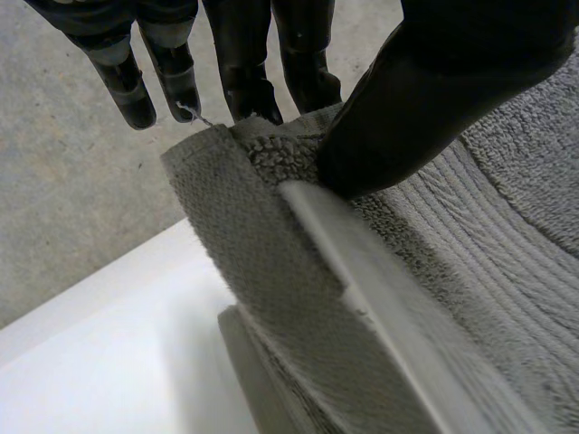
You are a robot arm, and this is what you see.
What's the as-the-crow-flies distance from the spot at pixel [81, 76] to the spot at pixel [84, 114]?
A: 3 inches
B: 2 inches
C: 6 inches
B
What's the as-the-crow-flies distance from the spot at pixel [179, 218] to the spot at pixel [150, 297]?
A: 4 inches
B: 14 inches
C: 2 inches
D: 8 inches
D
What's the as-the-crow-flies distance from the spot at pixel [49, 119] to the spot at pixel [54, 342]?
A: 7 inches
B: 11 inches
B
